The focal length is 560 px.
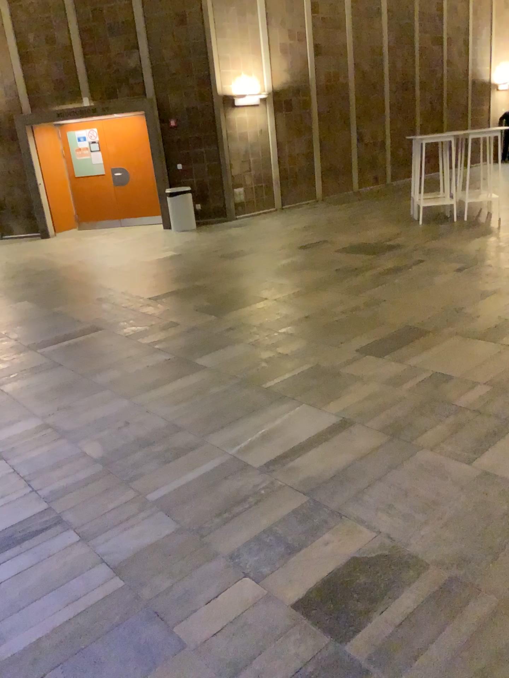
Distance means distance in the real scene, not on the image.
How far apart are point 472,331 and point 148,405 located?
7.16 feet

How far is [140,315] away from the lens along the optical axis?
495 cm

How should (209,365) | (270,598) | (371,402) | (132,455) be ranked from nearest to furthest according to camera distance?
(270,598) → (132,455) → (371,402) → (209,365)

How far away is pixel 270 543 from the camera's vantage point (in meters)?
2.02

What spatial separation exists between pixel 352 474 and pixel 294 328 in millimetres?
1943

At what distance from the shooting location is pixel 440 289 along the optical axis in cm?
471

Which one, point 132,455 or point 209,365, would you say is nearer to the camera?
point 132,455

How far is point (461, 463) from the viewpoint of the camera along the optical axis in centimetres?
234

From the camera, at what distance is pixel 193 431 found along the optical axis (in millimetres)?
2859

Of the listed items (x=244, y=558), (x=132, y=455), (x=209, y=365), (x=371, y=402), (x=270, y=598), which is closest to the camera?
(x=270, y=598)

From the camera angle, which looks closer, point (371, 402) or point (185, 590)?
point (185, 590)

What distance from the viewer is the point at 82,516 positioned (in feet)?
7.49

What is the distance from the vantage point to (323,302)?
4.73 m

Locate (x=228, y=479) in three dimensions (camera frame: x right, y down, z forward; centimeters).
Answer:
(-11, 64, 244)

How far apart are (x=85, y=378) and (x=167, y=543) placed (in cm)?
187

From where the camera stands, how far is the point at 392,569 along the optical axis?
6.02 ft

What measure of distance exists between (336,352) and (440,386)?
2.65 ft

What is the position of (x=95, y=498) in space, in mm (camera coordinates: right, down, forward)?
(-672, 709, 2396)

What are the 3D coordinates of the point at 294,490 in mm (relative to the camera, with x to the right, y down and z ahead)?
(168, 652, 2314)

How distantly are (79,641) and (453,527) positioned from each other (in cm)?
129

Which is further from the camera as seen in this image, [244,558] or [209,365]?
[209,365]

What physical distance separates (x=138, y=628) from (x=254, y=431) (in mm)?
1216

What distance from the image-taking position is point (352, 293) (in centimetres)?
485
